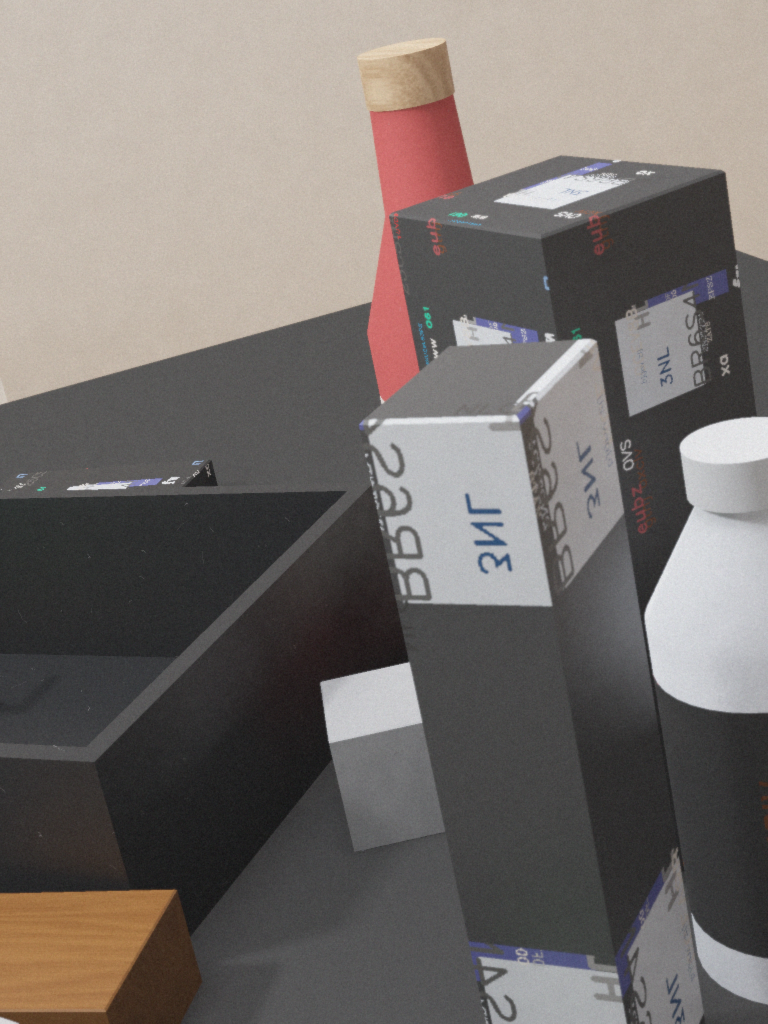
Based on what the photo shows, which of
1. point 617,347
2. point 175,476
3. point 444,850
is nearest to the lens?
point 617,347

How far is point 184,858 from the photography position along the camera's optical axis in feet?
1.863

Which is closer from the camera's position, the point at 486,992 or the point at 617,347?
the point at 486,992

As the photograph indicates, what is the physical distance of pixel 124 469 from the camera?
3.055 ft

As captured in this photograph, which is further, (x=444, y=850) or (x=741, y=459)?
(x=444, y=850)

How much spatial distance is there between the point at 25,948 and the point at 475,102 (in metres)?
3.569

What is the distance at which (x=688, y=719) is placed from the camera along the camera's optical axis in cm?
46.5

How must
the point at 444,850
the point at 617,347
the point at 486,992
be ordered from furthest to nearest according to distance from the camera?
1. the point at 444,850
2. the point at 617,347
3. the point at 486,992

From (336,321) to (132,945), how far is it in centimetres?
72.3

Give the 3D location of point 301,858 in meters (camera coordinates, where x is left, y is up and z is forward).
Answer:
(0.027, -0.112, 0.600)

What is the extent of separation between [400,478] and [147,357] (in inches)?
138.36

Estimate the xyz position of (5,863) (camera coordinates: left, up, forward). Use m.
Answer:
(0.114, -0.106, 0.558)

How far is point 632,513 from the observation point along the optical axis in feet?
1.670

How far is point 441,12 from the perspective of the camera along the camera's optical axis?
3854 mm

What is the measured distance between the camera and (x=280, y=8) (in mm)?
3736

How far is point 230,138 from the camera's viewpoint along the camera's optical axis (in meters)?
3.777

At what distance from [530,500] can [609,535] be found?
0.044 meters

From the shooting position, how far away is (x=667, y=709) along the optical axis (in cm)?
47.4

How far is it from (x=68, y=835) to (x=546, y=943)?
0.179 m

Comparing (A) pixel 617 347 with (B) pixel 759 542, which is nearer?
(B) pixel 759 542

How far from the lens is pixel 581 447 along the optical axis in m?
0.394

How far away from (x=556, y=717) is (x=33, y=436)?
0.743 meters

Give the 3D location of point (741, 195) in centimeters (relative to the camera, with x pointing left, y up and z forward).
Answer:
(-81.4, 72.1, 422.1)
